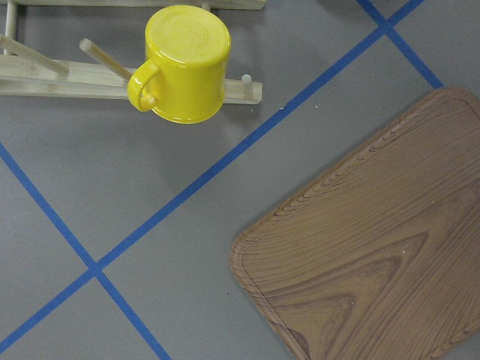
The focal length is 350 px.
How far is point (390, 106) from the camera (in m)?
0.360
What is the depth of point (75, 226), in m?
0.375
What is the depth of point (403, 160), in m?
0.345
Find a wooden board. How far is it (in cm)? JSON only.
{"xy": [361, 270], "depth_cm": 34.9}
